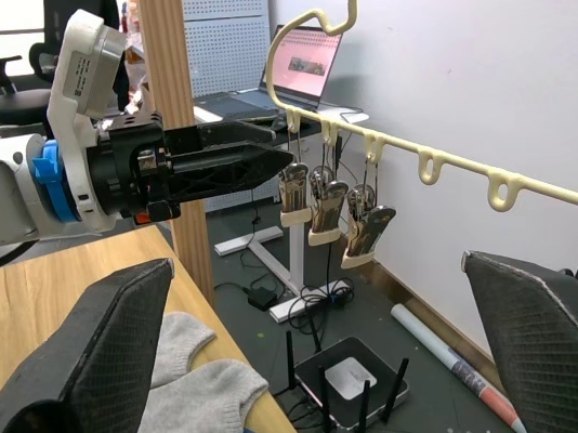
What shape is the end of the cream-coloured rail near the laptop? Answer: It curves round into a hook.
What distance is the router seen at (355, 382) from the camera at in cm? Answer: Looks like 102.4 cm.
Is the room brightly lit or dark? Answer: Brightly lit
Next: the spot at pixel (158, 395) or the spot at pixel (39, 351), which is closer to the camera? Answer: Pretty sure it's the spot at pixel (39, 351).
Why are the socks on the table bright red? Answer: They're actually grey.
